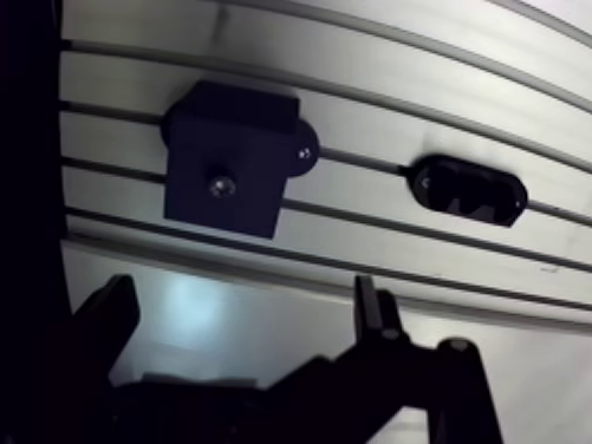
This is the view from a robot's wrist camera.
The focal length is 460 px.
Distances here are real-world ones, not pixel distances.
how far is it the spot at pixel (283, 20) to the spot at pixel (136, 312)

21.2 centimeters

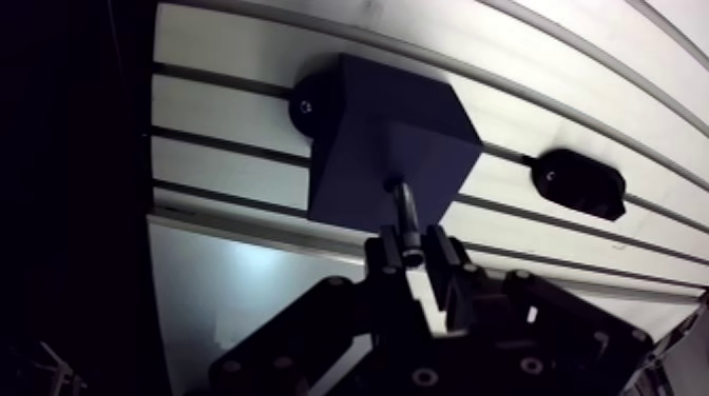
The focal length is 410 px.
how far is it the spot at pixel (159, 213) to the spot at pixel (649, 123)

41.5 centimeters

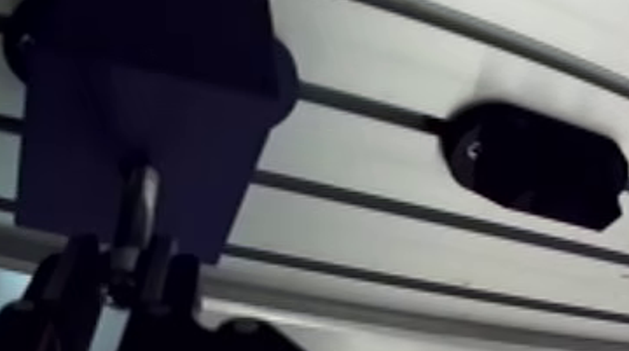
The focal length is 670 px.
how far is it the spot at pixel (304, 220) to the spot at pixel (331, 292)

6.0 centimeters

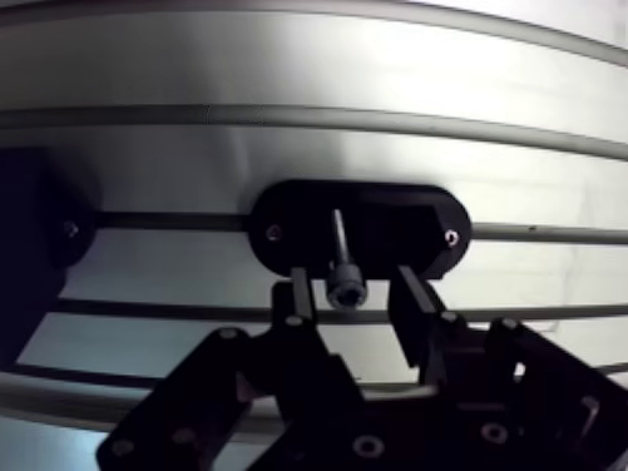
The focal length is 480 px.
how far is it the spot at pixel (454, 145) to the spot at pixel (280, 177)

8.1 centimeters

